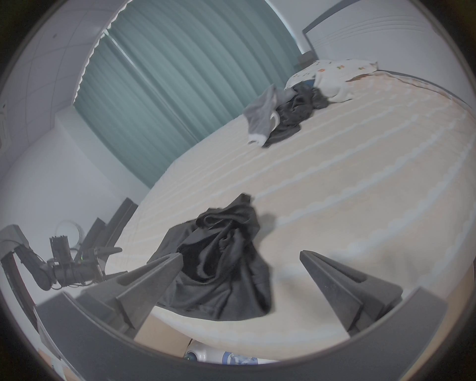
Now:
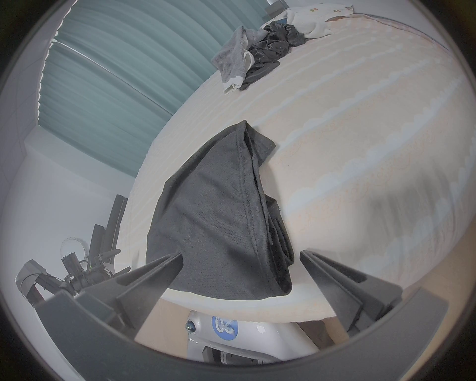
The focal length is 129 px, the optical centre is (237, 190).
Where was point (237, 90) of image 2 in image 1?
[260, 147]
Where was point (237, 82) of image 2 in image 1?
[260, 140]
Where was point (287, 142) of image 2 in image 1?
[289, 218]
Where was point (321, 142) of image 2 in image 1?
[315, 228]
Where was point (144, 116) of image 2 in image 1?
[172, 135]
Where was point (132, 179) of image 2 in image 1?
[146, 189]
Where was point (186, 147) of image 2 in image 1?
[205, 186]
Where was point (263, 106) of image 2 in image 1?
[278, 174]
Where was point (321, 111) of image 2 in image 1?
[323, 196]
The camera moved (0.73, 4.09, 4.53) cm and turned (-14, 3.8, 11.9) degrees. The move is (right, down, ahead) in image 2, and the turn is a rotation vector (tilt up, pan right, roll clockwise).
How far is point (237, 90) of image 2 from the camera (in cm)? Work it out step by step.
In image 1: (260, 147)
Lens distortion: too large to triangulate
Depth by eye ~ 32.0 cm
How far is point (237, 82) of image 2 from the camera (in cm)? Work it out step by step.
In image 1: (260, 140)
Lens distortion: too large to triangulate
Depth by eye ~ 27.7 cm
